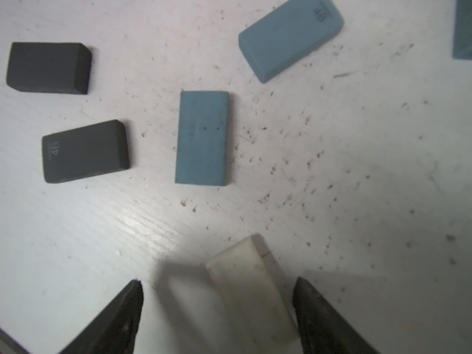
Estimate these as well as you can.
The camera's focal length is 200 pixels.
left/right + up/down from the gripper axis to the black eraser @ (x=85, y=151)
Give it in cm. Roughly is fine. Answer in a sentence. It's 7 cm left and 5 cm up.
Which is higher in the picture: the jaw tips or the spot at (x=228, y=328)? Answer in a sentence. The jaw tips are higher in the picture.
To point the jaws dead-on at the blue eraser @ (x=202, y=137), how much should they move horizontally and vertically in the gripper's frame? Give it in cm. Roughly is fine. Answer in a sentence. Go 1 cm left and 6 cm up.
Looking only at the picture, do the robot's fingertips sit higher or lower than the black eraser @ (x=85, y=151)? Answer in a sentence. In the picture, the robot's fingertips appear lower than the black eraser @ (x=85, y=151).
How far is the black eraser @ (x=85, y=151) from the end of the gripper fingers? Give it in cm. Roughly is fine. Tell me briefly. approx 9 cm
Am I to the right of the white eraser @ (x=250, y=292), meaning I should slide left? No.
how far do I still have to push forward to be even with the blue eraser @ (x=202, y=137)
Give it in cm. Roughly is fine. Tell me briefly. 3 cm or so.
